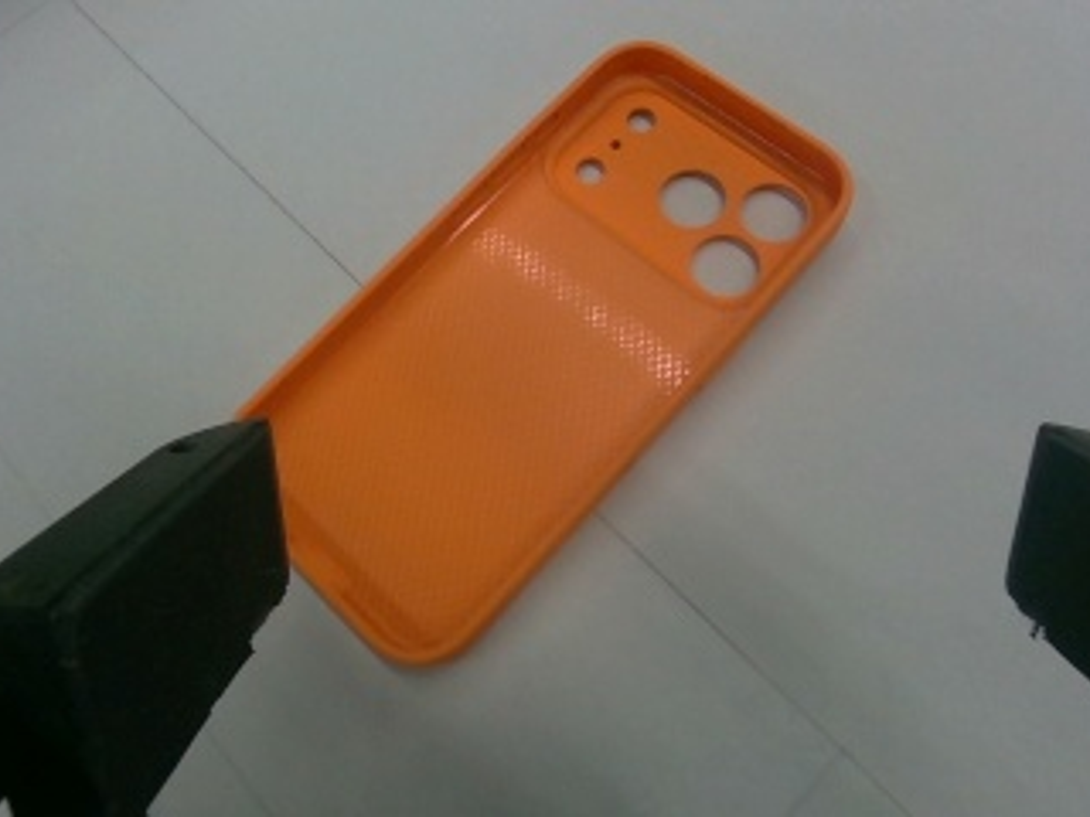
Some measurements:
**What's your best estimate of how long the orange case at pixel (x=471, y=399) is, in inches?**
I'd guess 6.2 in.

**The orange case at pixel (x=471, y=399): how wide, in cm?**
Something like 7.5 cm.

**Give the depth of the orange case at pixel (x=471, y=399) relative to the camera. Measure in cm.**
Looks like 17.4 cm.

